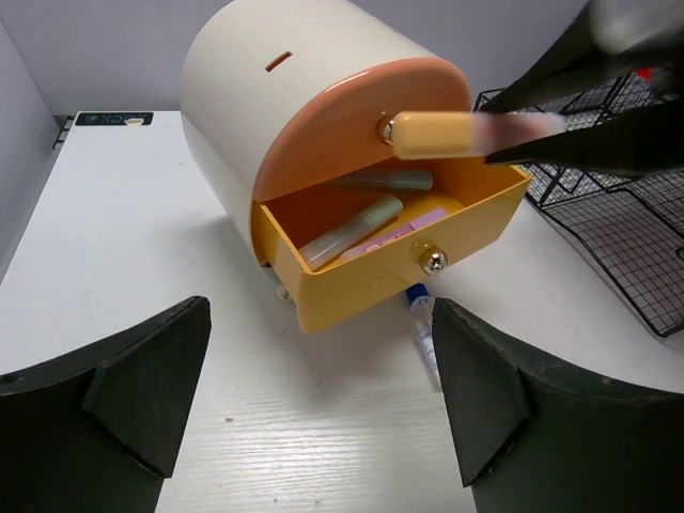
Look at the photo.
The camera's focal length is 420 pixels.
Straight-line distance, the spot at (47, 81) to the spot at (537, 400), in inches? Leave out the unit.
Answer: 30
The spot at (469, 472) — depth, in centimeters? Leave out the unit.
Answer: 11
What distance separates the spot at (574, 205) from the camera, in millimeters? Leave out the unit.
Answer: 588
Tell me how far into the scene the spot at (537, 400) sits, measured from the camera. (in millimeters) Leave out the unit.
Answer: 71
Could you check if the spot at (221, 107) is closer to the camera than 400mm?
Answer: Yes
